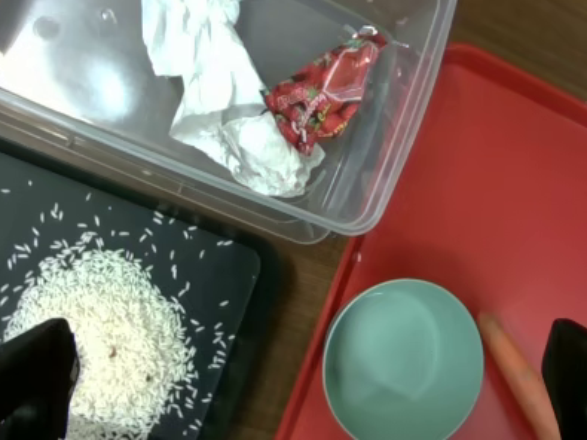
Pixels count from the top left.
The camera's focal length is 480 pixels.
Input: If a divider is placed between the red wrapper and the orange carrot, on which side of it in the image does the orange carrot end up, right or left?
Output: Right
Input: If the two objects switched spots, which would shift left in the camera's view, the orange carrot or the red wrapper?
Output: The orange carrot
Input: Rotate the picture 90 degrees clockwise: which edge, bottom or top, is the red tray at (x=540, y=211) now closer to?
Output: Bottom
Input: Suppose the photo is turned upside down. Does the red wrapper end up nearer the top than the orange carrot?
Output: No
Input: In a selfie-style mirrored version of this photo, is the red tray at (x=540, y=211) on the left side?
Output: Yes
